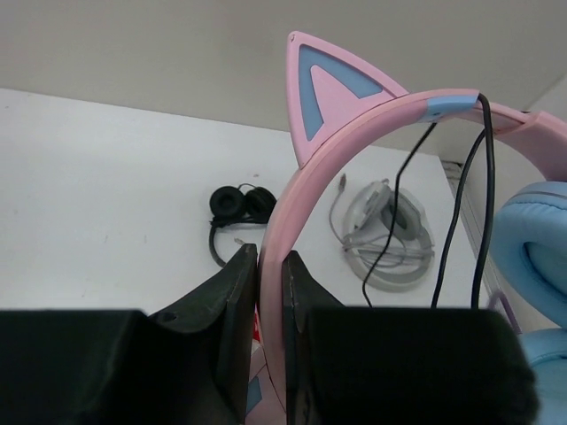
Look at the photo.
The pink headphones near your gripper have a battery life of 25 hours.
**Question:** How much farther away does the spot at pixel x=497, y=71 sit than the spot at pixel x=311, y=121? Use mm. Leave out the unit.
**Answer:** 590

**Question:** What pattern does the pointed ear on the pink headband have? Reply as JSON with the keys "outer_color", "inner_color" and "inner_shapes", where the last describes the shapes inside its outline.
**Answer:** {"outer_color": "pink", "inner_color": "blue", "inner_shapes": "a blue area with a smaller pink triangle in it"}

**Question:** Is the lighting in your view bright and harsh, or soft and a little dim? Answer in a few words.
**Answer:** Soft and a little dim

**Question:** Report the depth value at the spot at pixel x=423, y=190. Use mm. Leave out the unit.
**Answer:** 880

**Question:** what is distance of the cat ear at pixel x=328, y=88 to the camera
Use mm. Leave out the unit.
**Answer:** 134

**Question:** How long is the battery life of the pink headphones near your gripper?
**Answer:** 25 hours

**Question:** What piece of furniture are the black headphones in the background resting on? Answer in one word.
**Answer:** Table

